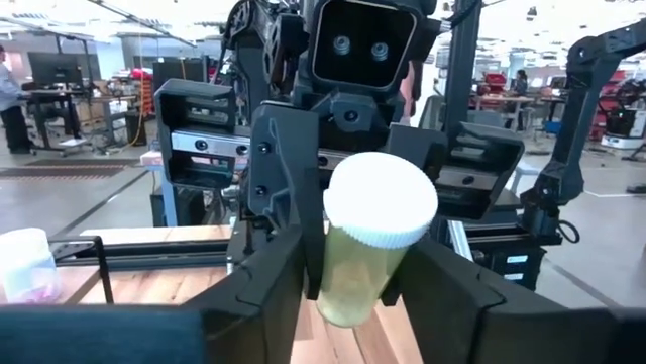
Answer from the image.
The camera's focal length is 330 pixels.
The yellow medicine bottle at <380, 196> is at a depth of 83 mm.
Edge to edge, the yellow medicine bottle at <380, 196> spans 24 mm.
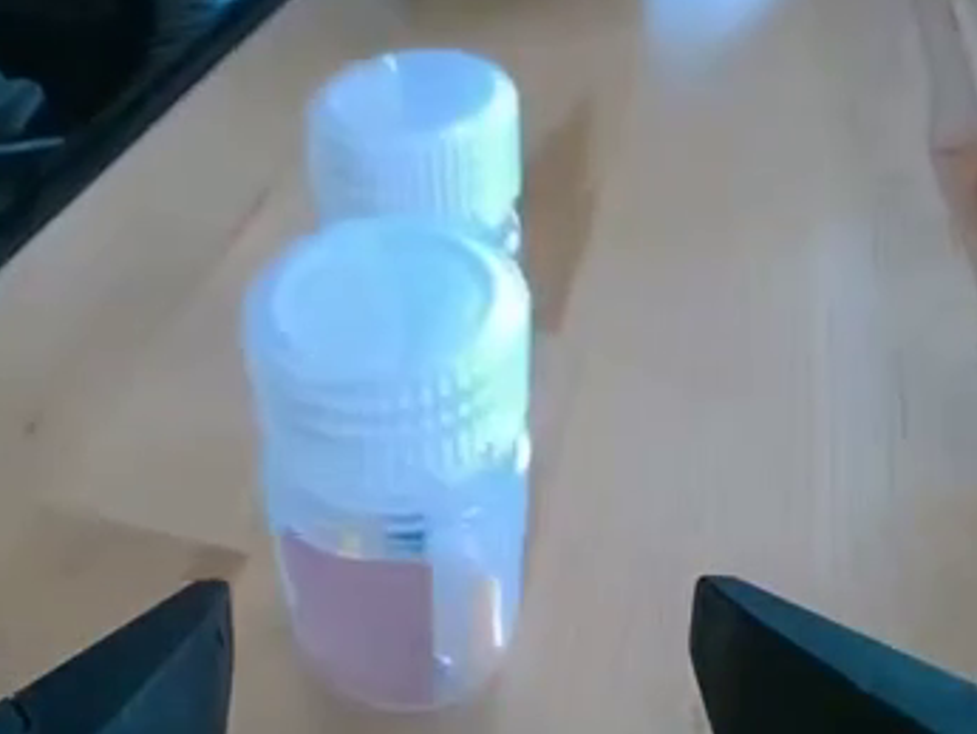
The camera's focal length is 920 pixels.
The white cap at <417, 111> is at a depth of 132 mm.
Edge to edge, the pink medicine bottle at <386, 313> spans 32 mm.
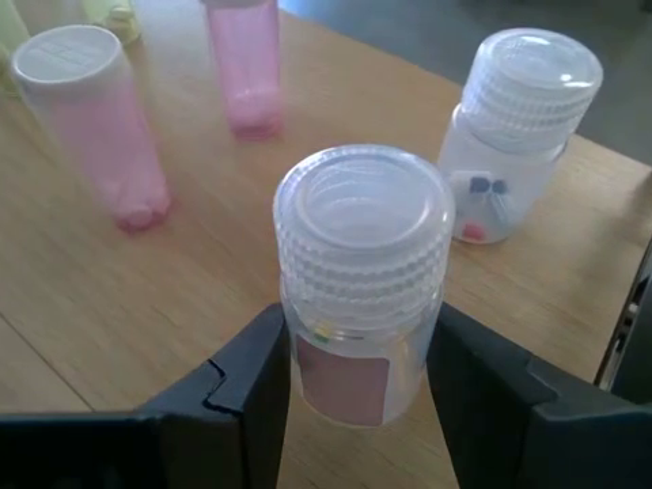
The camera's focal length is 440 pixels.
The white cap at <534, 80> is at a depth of 116 mm.
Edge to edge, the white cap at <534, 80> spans 32 mm.
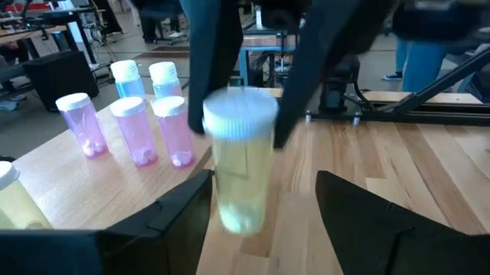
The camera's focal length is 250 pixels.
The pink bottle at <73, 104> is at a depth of 225 mm.
